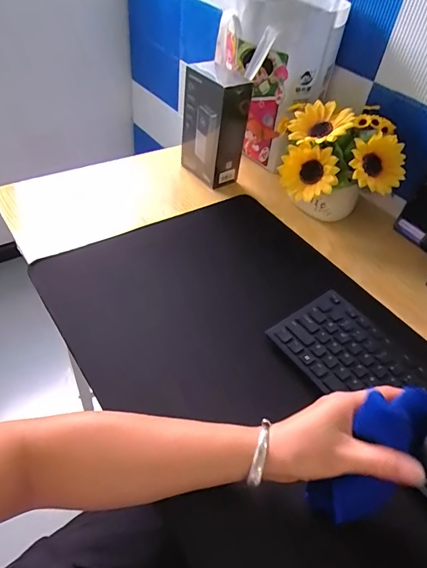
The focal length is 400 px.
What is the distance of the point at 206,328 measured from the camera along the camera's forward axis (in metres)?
0.658

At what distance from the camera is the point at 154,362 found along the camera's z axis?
0.660m

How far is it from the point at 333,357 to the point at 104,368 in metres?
0.359

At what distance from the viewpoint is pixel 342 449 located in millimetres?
319

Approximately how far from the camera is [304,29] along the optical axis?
62.0cm

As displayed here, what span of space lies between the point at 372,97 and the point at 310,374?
51.2 cm

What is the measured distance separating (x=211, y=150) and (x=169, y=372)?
39.4 cm

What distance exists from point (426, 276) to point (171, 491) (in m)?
0.504

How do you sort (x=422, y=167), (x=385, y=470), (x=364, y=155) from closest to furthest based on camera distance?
(x=385, y=470)
(x=364, y=155)
(x=422, y=167)

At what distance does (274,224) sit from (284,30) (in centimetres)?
30.3

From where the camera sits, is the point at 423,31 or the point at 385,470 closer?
the point at 385,470

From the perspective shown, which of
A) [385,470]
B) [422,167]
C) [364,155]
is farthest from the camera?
[422,167]

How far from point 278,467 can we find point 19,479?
0.208 metres

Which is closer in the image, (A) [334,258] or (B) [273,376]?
(A) [334,258]

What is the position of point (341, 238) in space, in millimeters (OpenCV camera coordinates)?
(221, -79, 683)

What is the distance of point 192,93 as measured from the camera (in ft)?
2.150

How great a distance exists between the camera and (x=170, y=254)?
22.86 inches

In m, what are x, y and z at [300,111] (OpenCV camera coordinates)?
(0.140, -0.277, 0.638)

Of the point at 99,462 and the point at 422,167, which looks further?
the point at 422,167

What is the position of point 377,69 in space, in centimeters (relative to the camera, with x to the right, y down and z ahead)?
(27.6, -36.1, 66.9)

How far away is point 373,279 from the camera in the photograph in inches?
24.05

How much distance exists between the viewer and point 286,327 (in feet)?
1.623

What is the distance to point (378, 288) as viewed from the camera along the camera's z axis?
589 millimetres
